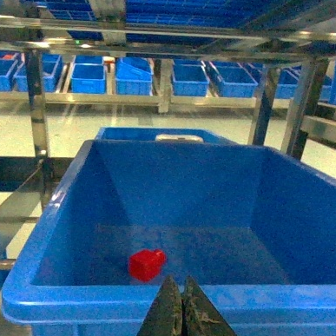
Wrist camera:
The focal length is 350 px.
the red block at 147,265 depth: 510 millimetres
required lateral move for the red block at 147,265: left
